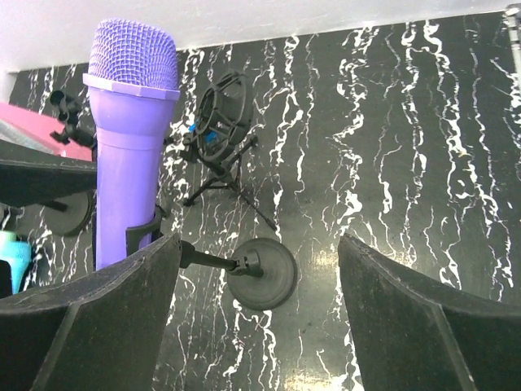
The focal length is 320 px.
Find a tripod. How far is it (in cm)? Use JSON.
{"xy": [221, 175], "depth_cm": 49.5}
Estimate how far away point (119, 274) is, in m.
0.09
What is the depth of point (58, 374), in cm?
6.3
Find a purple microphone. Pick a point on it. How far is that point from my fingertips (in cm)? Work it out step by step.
Where the fingertips would meet: at (257, 241), depth ≈ 14.9 cm
Purple microphone: at (131, 79), depth ≈ 16.1 cm
Ahead = object depth - fingertip depth = 16.1 - 14.9 = 1.2 cm
Right of the fingertips ≈ -6.4 cm
Down from the fingertips ≈ -8.0 cm
Distance = √(ahead² + right² + down²) = √(1.2² + (-6.4)² + (-8.0)²) = 10.3 cm
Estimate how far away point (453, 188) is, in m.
0.49
